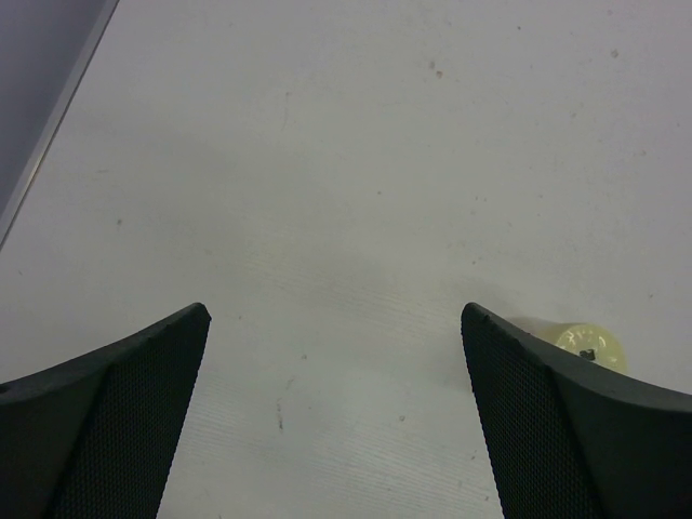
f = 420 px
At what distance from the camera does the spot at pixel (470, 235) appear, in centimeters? about 36.8 centimeters
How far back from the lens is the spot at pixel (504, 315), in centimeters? about 35.8 centimeters
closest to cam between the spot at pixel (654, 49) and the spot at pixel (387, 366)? the spot at pixel (387, 366)
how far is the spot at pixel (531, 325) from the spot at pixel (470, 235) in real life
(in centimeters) about 9.3 centimeters
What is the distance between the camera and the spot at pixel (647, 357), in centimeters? about 36.1 centimeters
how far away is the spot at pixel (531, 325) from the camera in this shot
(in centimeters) about 35.8 centimeters
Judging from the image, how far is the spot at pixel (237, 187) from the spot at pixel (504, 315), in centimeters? about 25.3 centimeters
